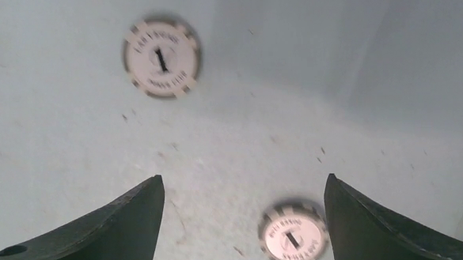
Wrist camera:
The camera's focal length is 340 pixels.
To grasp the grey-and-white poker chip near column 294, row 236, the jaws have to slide right.
